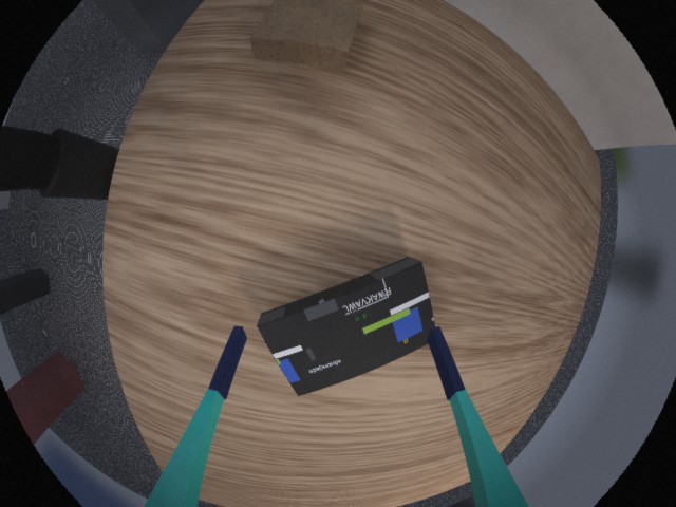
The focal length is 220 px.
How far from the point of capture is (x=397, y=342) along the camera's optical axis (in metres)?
0.17

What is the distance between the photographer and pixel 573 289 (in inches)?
10.58

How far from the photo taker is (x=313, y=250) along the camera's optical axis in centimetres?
17.5

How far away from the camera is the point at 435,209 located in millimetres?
188

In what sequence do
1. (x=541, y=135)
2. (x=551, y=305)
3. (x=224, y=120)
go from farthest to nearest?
(x=551, y=305) → (x=541, y=135) → (x=224, y=120)

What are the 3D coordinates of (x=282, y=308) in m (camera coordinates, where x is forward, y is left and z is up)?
(0.169, 0.044, -0.044)

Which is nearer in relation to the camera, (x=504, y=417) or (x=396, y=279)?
(x=396, y=279)

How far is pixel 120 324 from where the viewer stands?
152 millimetres

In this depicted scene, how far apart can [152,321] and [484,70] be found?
48.0cm

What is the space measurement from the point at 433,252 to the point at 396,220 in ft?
0.16

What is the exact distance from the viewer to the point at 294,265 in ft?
0.57

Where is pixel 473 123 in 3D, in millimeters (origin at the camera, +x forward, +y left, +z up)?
(182, -147, 141)

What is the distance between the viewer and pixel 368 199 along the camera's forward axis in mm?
176

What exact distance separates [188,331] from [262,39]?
0.855 feet

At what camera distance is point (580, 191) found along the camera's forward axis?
24.0 cm

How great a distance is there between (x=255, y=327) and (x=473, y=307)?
226 mm

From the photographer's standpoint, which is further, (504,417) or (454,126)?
(504,417)
